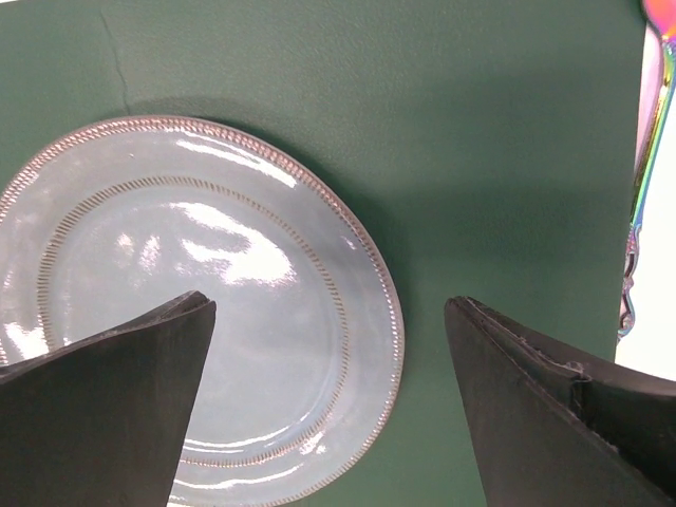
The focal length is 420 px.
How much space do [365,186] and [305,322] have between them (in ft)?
0.250

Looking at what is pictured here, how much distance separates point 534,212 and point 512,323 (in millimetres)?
103

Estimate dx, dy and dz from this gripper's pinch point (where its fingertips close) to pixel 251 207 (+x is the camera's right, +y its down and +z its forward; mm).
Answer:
(-37, -39, 47)

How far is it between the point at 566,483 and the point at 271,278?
156 mm

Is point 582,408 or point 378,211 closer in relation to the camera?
point 582,408

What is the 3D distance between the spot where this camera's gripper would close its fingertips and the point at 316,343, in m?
0.075

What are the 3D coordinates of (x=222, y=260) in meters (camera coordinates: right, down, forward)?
(-0.057, 0.005, 0.208)

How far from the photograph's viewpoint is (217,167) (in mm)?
186

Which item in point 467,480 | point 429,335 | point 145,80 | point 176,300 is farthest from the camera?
point 467,480

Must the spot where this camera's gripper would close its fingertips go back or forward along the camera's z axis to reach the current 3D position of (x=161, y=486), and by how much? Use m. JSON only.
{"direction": "back", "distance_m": 0.043}

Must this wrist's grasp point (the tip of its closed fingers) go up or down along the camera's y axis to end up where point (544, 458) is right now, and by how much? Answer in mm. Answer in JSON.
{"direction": "down", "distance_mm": 22}

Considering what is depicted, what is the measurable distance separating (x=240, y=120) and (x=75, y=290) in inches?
5.26

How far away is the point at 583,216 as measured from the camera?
0.191 metres

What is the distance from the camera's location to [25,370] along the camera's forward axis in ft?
0.238

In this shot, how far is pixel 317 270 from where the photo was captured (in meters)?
0.209

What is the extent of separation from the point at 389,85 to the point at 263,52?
58 mm

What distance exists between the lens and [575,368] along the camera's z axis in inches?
3.14

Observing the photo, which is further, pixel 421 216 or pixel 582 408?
pixel 421 216

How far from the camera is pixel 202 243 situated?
206 millimetres

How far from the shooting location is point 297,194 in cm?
19.2

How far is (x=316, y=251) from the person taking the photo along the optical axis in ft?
0.674

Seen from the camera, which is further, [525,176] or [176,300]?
[525,176]

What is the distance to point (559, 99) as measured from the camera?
177mm

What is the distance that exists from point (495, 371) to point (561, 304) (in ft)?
0.411

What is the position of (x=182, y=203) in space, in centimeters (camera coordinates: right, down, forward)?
(-7.3, -2.3, 19.8)

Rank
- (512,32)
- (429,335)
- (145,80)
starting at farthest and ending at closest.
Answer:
(429,335) > (145,80) > (512,32)

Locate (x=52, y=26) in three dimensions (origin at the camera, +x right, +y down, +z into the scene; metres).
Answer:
(-0.131, -0.103, 0.189)
